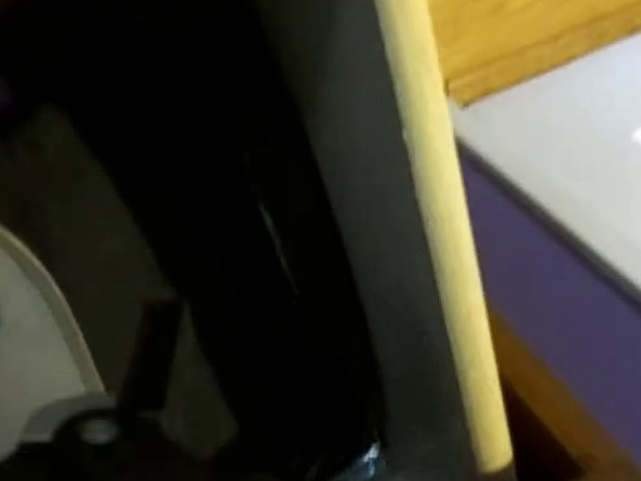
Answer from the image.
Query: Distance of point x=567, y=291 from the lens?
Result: Roughly 129.3 cm from the viewpoint.
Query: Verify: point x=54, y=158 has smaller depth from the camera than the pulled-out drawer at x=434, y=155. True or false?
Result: False.
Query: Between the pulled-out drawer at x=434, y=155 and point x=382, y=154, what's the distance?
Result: ~2.8 cm
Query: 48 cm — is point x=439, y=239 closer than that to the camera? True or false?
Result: True.
